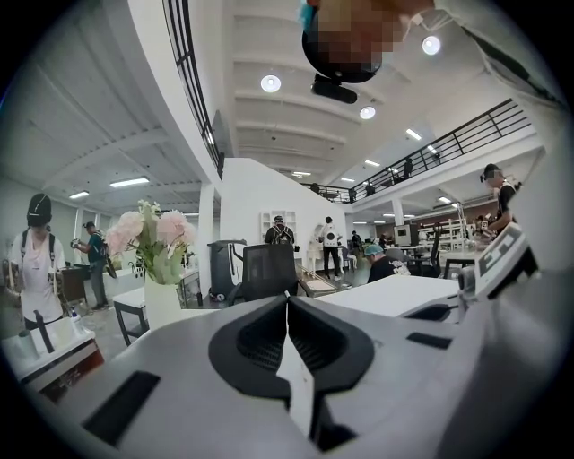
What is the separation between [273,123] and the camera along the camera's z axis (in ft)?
18.57

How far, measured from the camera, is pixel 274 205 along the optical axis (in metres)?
4.20

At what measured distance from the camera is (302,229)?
14.233ft

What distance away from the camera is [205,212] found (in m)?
2.88

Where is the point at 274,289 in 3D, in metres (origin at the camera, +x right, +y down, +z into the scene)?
(-0.106, 0.536, 1.142)

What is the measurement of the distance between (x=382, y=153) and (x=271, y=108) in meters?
6.52

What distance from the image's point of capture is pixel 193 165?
82.63 inches

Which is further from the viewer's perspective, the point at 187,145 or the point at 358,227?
the point at 358,227

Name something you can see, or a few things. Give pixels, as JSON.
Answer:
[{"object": "flowers", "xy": [148, 237]}]

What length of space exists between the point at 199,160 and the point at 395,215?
627.1 cm

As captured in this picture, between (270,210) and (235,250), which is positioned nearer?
(235,250)

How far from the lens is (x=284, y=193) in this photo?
4342mm

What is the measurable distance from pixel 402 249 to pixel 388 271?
2.15 meters

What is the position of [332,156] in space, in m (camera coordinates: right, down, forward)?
(3.039, -4.860, 8.205)

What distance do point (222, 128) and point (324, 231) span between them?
5355mm

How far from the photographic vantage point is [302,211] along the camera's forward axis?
443.0 centimetres

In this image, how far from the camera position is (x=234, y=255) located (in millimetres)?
2462

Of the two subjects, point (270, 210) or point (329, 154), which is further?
point (329, 154)
